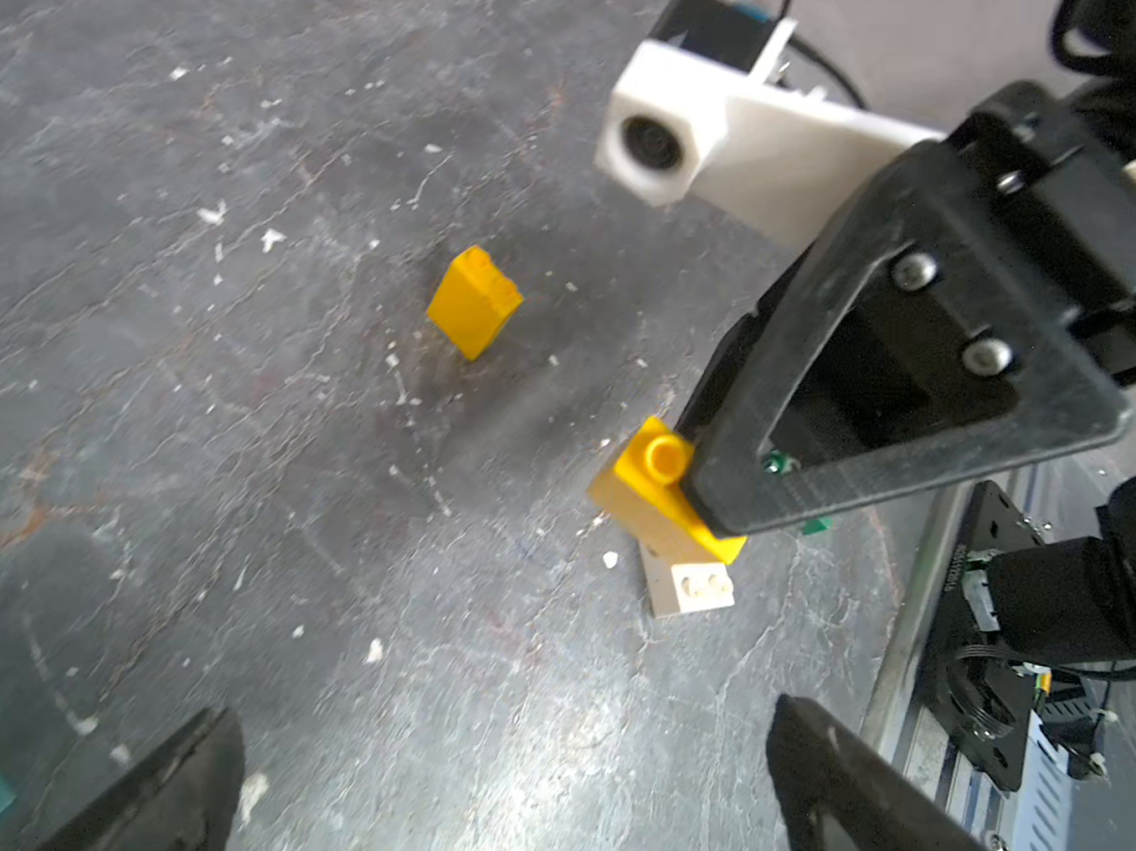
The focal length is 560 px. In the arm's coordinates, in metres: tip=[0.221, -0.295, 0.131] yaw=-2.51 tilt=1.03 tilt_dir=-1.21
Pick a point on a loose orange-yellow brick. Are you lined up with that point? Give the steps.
Loose orange-yellow brick: at (475, 301)
Where the gripper would land if it went straight down: (367, 747)
Offset right in the image ≈ 0.020 m
Offset up in the image ≈ 0.158 m
Image right, in the arm's axes = (cos(yaw), sin(yaw)) = (cos(-2.51), sin(-2.51)) = (-0.807, -0.590)
Image up, in the arm's axes = (-sin(yaw), cos(yaw)) = (0.590, -0.807)
Move = offset right * image right + offset up * image up = 0.020 * (-0.807, -0.590) + 0.158 * (0.590, -0.807) = (0.077, -0.139) m
New position = tip + move = (0.221, -0.295) + (0.077, -0.139) = (0.298, -0.434) m
Distance to move = sqrt(0.077^2 + (-0.139)^2) = 0.159 m
Lined up (within 0.02 m)? 0.159 >= 0.02, so no
